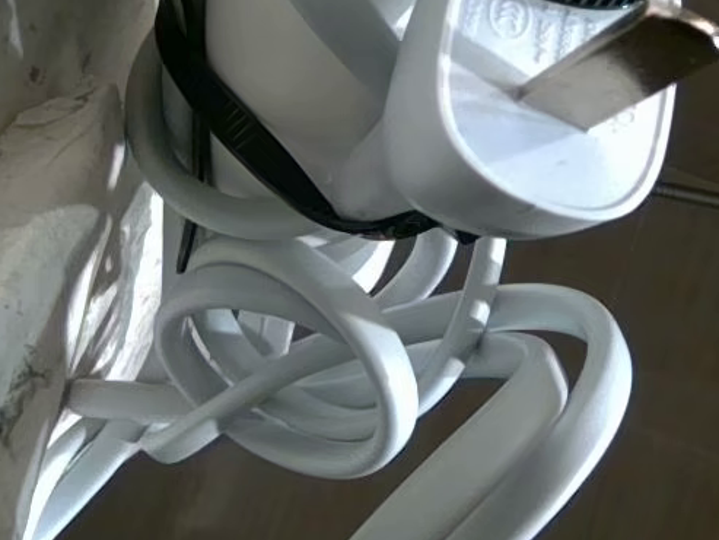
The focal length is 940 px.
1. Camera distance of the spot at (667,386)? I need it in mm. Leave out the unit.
947
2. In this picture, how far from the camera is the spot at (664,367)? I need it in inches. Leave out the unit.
37.3
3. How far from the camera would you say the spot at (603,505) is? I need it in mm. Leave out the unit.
949
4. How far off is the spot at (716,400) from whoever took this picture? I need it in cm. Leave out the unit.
94.4
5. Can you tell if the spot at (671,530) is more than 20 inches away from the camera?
Yes
